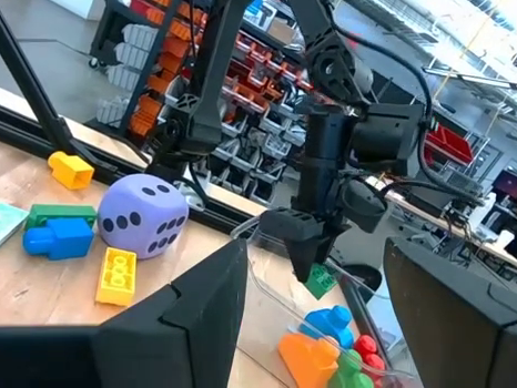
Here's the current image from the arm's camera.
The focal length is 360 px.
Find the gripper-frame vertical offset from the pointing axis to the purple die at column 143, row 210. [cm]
Move 11.0 cm down.
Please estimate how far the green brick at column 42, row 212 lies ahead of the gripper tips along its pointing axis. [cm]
I'd say 25.0 cm.
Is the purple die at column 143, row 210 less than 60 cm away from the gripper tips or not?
Yes.
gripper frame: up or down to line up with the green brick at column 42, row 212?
It's down in the gripper's frame.
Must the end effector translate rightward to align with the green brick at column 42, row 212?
No.
